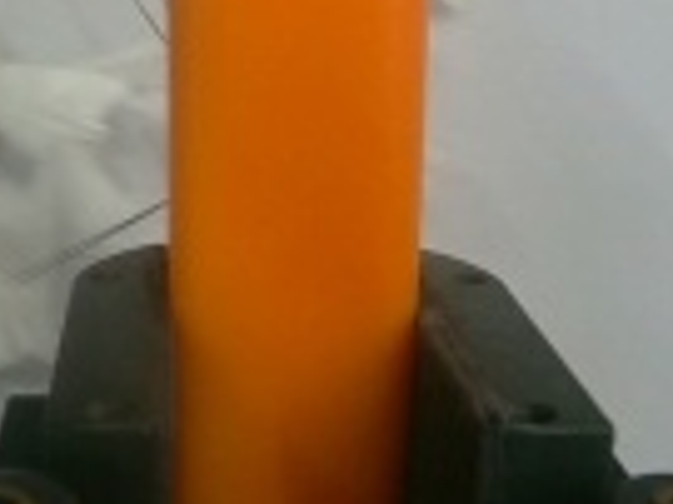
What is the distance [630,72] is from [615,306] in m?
0.07

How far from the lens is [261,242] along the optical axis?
0.291 ft

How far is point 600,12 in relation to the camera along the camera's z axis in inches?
11.52

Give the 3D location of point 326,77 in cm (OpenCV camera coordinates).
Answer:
(-0.1, -1.4, 8.7)

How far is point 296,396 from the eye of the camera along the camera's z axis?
9.1cm

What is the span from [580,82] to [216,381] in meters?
0.21

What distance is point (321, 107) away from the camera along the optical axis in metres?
0.09

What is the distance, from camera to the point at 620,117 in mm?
278

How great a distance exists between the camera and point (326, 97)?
88 mm

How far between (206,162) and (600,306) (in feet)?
0.59

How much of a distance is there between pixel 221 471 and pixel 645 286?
184 mm

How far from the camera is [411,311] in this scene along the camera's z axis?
0.309ft

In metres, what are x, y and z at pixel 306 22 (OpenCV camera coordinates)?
(-0.003, -0.018, 0.086)

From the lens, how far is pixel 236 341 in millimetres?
90

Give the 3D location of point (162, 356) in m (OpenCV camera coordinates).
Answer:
(-0.014, 0.009, 0.087)

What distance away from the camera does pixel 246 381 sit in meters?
0.09
